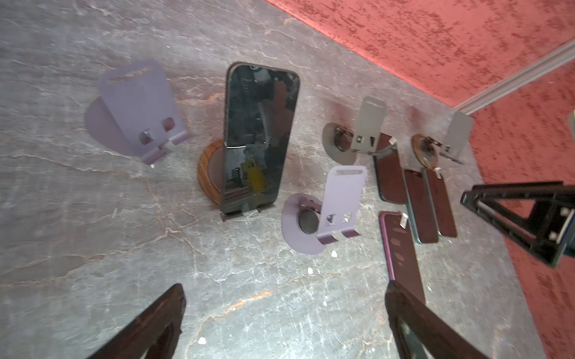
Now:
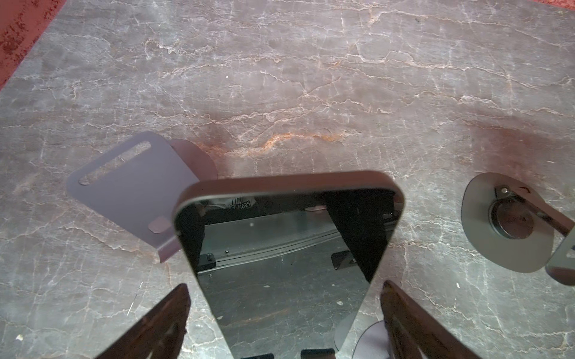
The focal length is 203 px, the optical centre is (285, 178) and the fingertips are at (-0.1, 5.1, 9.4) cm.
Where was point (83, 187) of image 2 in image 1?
[109, 86]
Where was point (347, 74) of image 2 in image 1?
[256, 62]
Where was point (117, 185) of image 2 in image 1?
[129, 93]
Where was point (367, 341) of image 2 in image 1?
[288, 204]
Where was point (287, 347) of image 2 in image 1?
[249, 206]
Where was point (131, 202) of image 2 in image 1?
[134, 110]
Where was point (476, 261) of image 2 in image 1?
[330, 162]
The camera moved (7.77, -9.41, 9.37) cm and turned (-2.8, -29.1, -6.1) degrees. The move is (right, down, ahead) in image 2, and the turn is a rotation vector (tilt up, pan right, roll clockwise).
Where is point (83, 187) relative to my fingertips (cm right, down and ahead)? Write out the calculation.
In image 1: (109, 86)
Lens distortion: small
With the camera's turn undone = (109, 86) rotated by (2.8, 29.1, 6.1) degrees = (249, 86)
Parallax in x = 249 - 83 = 166 px
Pixels from centre = 249 - 285 = -36 px
Depth = (focal length · move right - pixels from centre · move ahead) / parallax = (203 · 7.77 - (-36) · 9.37) / 166 = (1577.31 - (-337.32)) / 166 = 1914.63 / 166 = 11.5 cm
Right of the camera = (x - centre x) · depth / focal length = (83 - 285) · 11.5 / 203 = -11.4 cm
Down from the camera = (y - centre y) · depth / focal length = (187 - 178) · 11.5 / 203 = 0.5 cm
Offset = (right, down, depth) - fingertips = (-11.4, 0.5, 11.5) - (-0.1, 5.1, 9.4) = (-11.3, -4.6, 2.1) cm
Between the fingers? no
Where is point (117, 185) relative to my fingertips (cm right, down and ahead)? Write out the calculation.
In image 1: (129, 93)
Lens distortion: small
With the camera's turn undone = (129, 93) rotated by (2.8, 29.1, 6.1) degrees = (261, 90)
Parallax in x = 261 - 117 = 144 px
Pixels from centre = 261 - 285 = -24 px
Depth = (focal length · move right - pixels from centre · move ahead) / parallax = (203 · 7.77 - (-24) · 9.37) / 144 = (1577.31 - (-224.88)) / 144 = 1802.19 / 144 = 12.5 cm
Right of the camera = (x - centre x) · depth / focal length = (117 - 285) · 12.5 / 203 = -10.3 cm
Down from the camera = (y - centre y) · depth / focal length = (185 - 178) · 12.5 / 203 = 0.4 cm
Offset = (right, down, depth) - fingertips = (-10.3, 0.4, 12.5) - (-0.1, 5.1, 9.4) = (-10.2, -4.7, 3.1) cm
Between the fingers? no
